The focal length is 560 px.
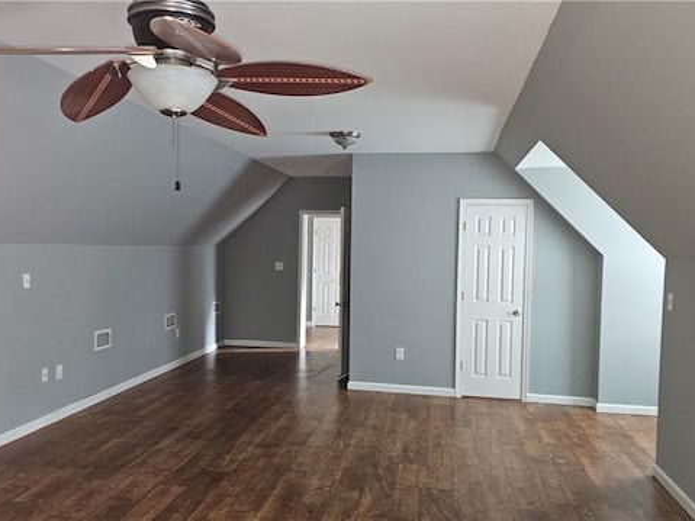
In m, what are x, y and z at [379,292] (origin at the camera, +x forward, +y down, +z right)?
(5.95, 0.34, 0.33)

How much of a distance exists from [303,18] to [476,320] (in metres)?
4.07

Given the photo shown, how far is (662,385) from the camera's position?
3814 millimetres

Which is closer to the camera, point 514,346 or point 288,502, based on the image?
point 288,502

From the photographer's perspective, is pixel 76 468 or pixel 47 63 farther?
pixel 76 468

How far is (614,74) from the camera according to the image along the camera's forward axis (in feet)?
7.49

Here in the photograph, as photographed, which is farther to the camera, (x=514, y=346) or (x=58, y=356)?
(x=514, y=346)

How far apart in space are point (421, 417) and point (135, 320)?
3.17 meters

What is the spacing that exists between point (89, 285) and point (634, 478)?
15.4ft

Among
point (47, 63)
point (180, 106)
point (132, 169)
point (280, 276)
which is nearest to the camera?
point (180, 106)

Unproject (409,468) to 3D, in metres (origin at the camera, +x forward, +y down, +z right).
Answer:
(3.92, 1.43, 0.43)

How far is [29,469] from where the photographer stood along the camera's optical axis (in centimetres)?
369

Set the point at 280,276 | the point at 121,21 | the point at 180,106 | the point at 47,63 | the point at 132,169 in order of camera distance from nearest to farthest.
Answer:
the point at 180,106 → the point at 121,21 → the point at 47,63 → the point at 132,169 → the point at 280,276

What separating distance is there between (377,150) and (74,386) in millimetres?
3609

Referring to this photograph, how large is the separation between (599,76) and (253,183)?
5.10 metres

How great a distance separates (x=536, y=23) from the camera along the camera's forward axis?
245cm

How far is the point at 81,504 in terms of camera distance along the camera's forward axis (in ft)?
10.6

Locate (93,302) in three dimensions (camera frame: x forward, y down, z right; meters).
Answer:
(5.23, 0.40, -2.39)

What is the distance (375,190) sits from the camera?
19.4 ft

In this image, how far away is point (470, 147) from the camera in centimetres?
546

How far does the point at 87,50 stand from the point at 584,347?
529 cm

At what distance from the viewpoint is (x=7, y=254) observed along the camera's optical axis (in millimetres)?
4158

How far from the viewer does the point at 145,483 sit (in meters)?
3.53
